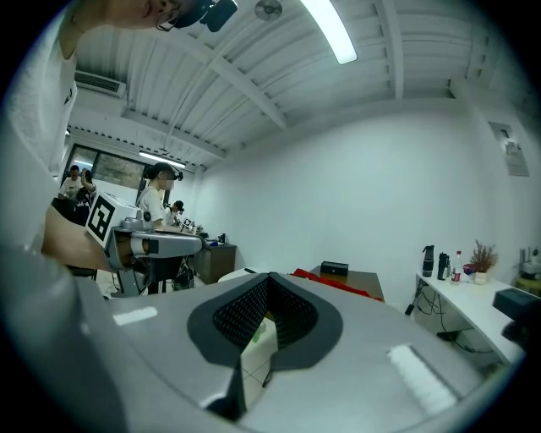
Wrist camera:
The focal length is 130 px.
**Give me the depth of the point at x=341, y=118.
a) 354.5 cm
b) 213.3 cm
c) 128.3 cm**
c

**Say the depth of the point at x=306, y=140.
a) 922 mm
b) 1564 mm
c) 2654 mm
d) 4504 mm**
b

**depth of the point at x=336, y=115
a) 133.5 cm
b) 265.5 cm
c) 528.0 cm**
a

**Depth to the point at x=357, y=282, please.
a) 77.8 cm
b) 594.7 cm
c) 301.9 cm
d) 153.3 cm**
a

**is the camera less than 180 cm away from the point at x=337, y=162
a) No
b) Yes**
b

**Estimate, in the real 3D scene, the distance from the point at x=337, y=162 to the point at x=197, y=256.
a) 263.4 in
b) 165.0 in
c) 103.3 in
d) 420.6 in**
c

